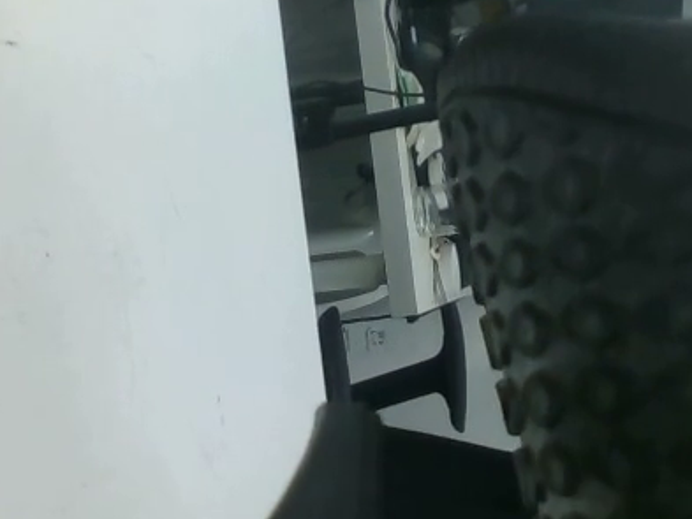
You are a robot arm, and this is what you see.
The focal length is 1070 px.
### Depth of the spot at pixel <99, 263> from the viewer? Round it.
In this image, the depth of the spot at pixel <99, 263> is roughly 0.47 metres.

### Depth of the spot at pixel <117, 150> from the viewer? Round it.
In this image, the depth of the spot at pixel <117, 150> is roughly 0.50 metres.

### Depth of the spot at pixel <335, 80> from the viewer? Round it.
In this image, the depth of the spot at pixel <335, 80> is roughly 1.45 metres.

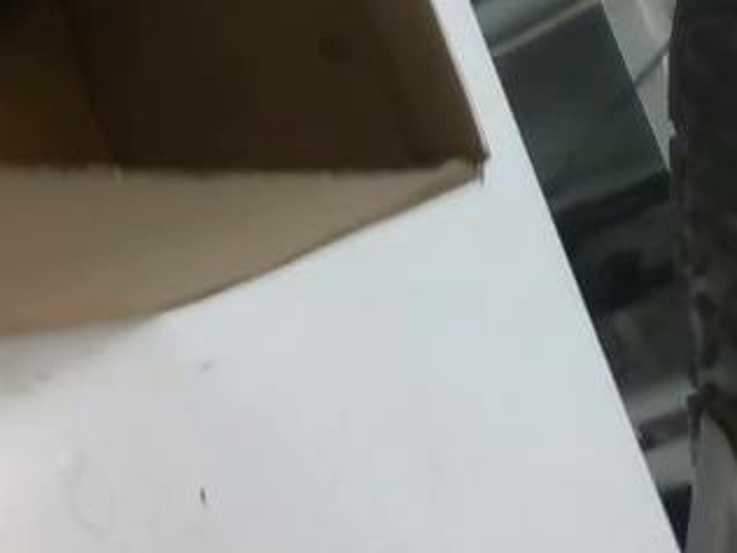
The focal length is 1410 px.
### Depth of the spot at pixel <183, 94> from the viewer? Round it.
In this image, the depth of the spot at pixel <183, 94> is roughly 0.46 metres.

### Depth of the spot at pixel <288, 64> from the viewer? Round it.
In this image, the depth of the spot at pixel <288, 64> is roughly 0.44 metres.

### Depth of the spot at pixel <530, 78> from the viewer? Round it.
In this image, the depth of the spot at pixel <530, 78> is roughly 1.40 metres.

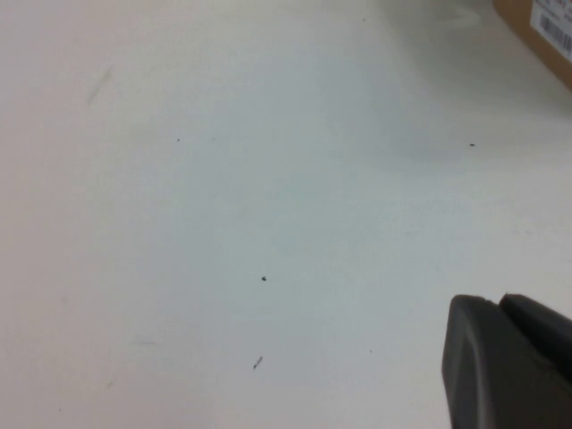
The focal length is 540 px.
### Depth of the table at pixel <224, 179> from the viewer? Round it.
In this image, the depth of the table at pixel <224, 179> is roughly 0.36 metres.

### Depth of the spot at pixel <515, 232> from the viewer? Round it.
In this image, the depth of the spot at pixel <515, 232> is roughly 0.30 metres.

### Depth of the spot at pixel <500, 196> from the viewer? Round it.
In this image, the depth of the spot at pixel <500, 196> is roughly 0.32 metres.

